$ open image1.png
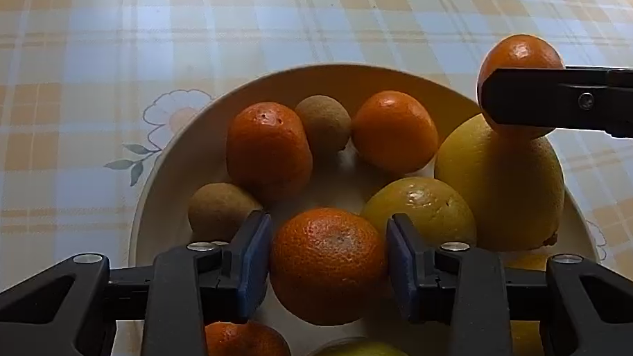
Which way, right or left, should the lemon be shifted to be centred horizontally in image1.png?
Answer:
Left.
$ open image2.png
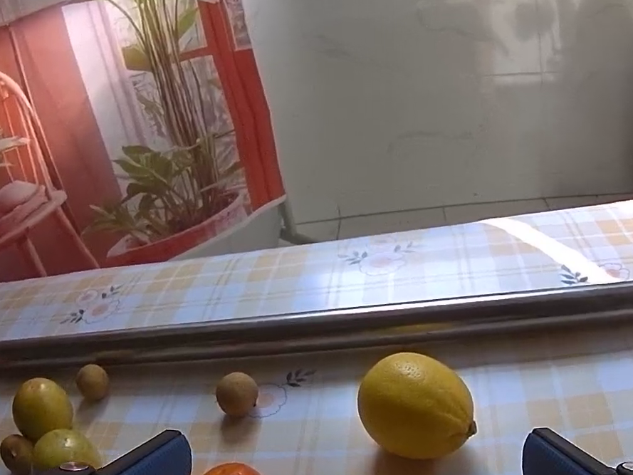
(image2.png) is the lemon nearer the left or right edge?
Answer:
Right.
